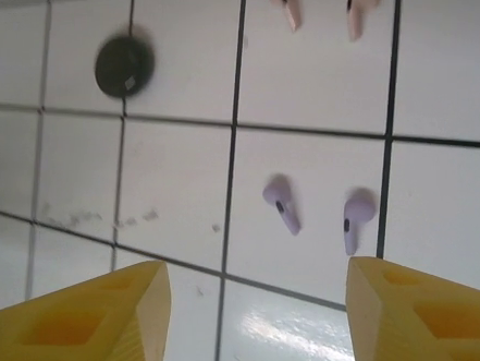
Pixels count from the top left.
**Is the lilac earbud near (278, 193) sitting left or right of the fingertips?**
Right.

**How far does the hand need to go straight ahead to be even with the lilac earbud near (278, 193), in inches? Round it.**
About 6 inches.

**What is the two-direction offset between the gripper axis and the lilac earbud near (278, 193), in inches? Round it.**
Right 1 inch, down 3 inches.

